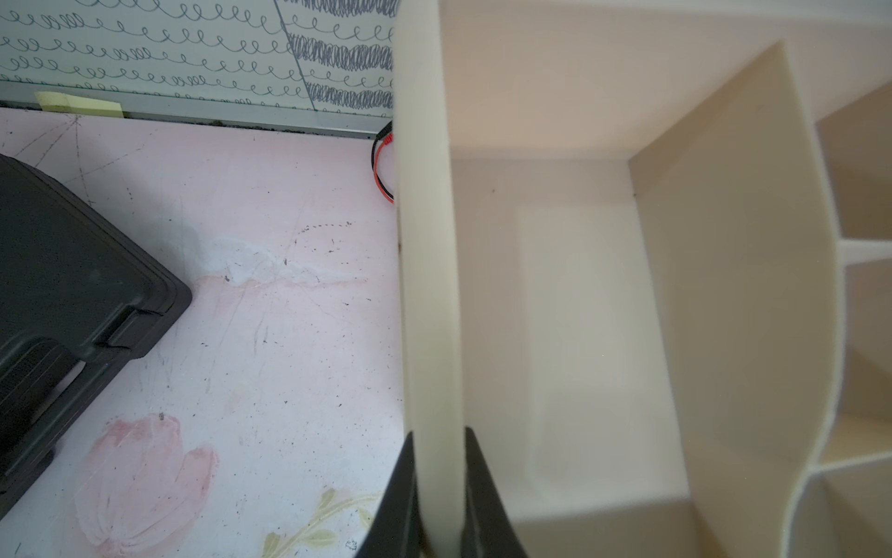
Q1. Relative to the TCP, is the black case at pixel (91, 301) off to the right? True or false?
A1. false

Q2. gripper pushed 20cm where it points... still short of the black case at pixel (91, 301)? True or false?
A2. false

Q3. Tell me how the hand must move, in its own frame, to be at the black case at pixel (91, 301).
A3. left by 26.6cm, down by 3.8cm, forward by 14.1cm

